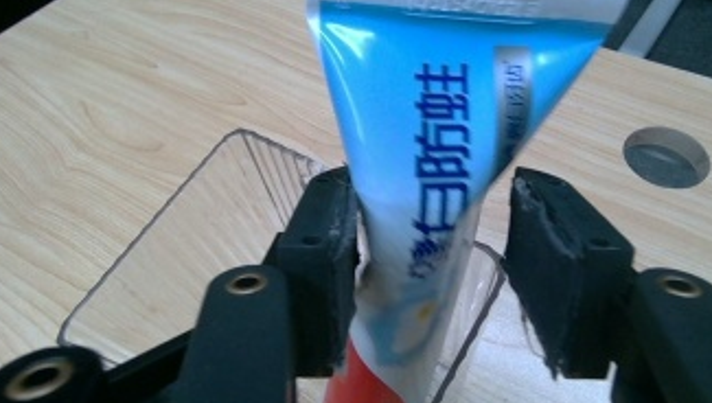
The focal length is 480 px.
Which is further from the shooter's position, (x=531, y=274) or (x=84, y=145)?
(x=84, y=145)

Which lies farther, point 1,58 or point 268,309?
point 1,58

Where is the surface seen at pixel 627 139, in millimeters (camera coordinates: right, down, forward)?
(174, -40, 289)

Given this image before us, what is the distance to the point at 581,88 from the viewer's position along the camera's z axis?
31.8cm

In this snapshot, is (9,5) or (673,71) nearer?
(673,71)

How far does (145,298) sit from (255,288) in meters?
0.117

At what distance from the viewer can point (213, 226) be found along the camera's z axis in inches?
7.27

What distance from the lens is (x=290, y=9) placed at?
0.422 meters

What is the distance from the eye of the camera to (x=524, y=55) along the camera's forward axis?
7.7 cm

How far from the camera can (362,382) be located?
0.120 m

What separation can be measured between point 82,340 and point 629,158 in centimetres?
29.2

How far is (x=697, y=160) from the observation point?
10.68 inches

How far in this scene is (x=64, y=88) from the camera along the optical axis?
0.399 m

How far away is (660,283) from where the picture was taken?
0.066 m

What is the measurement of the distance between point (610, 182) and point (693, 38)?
127.3cm

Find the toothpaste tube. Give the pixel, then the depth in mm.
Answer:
(448, 147), 79 mm

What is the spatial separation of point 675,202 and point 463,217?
0.241 meters

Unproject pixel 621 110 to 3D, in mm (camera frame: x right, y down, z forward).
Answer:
(177, -61, 302)
